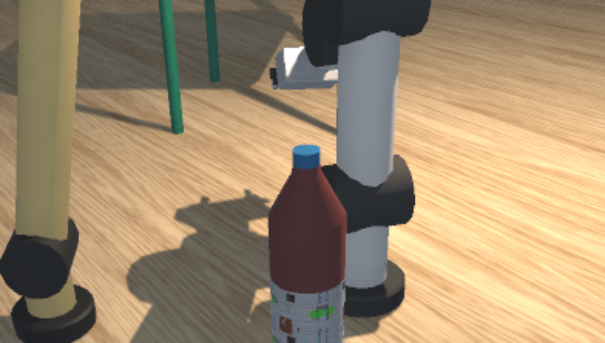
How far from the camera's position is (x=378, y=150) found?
3.195 ft

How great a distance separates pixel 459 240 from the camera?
1249 millimetres

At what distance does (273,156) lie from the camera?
5.179ft

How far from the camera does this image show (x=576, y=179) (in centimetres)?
144.8

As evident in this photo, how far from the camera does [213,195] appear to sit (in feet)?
4.646

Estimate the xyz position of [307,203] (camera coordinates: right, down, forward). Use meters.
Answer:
(0.006, 0.034, 0.803)

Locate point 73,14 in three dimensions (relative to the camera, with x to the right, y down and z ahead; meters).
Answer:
(-0.262, -0.180, 0.846)

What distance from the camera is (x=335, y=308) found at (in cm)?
85.7

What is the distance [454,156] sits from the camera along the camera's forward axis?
155.7 centimetres

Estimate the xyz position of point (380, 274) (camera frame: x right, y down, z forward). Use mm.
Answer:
(110, 146, 1060)

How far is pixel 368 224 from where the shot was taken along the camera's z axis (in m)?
1.008

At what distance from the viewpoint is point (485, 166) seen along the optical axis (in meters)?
1.513

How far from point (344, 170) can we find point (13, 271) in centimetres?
46.0
